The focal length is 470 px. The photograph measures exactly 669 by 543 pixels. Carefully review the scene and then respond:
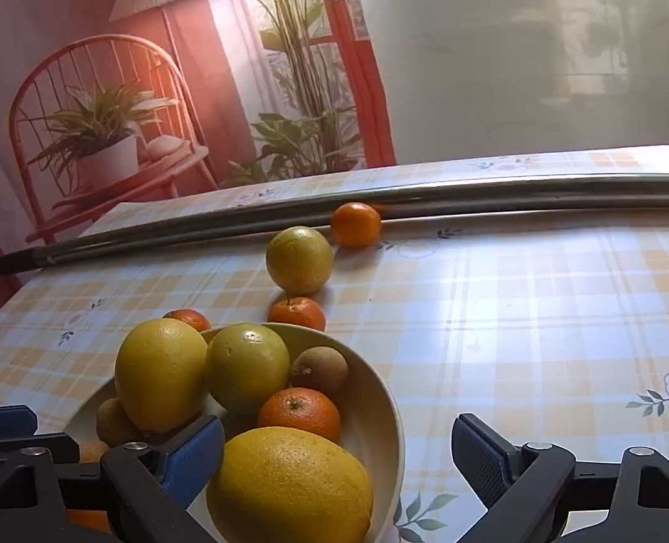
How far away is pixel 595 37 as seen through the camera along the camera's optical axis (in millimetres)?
1094

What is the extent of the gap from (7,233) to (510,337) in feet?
3.384

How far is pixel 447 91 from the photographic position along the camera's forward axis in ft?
4.322

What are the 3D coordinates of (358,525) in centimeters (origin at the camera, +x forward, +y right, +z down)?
(13.7, 0.8, 8.3)

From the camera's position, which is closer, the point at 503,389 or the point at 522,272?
the point at 503,389

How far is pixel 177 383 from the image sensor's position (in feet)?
0.727

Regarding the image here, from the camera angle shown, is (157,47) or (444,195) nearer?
(444,195)

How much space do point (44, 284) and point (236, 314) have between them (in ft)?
1.090

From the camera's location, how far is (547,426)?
0.189m

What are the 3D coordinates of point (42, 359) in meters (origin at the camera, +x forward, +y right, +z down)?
(0.355, -0.261, 0.073)

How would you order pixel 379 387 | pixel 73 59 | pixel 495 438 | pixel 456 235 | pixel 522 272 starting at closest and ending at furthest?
pixel 495 438, pixel 379 387, pixel 522 272, pixel 456 235, pixel 73 59

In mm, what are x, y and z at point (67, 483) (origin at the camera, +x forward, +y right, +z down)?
(78, -56, 43)

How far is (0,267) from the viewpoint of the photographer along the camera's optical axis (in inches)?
23.02

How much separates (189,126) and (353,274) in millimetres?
808

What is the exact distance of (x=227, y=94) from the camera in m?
1.008

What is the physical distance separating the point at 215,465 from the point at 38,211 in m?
0.997

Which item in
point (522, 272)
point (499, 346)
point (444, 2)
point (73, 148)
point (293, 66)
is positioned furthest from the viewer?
point (444, 2)

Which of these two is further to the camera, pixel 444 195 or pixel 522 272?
pixel 444 195

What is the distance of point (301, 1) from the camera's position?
3.272 feet

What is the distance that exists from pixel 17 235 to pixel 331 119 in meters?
0.805

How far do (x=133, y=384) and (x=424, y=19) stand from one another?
1.323m

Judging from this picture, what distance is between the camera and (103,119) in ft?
2.901

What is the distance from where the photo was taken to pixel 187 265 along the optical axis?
0.425 metres
